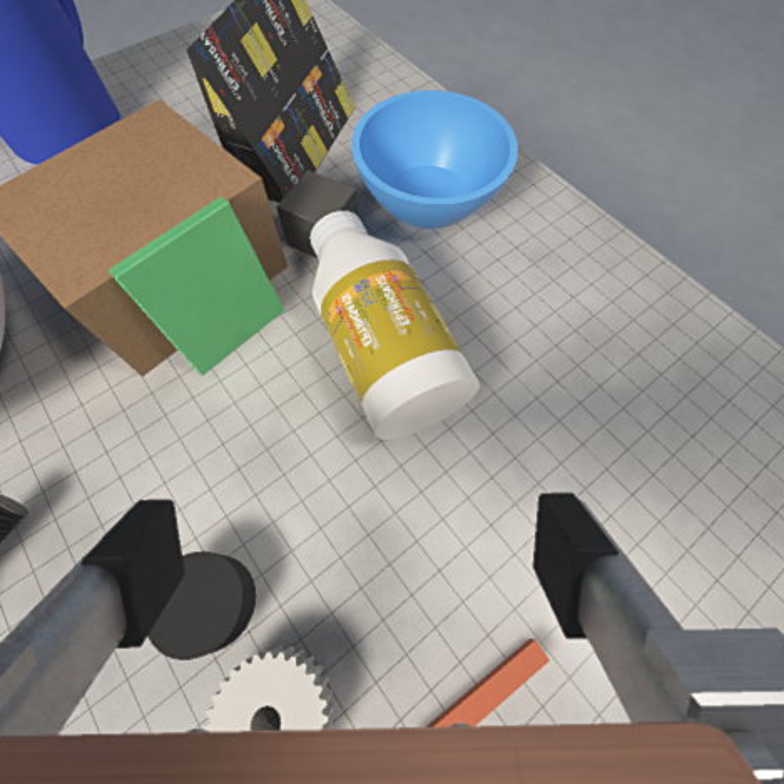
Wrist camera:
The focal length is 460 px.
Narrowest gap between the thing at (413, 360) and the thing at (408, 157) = 1.8 centimeters
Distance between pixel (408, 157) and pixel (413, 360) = 17.9 centimeters
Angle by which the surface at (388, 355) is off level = 22 degrees
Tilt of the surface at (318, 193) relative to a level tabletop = 0 degrees
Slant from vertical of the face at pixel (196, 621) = 90 degrees
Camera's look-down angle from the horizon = 67 degrees
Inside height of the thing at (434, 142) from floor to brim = 3.7 centimeters
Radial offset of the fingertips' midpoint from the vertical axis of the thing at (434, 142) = 22.3 centimeters
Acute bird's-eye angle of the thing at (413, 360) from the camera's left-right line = 66 degrees
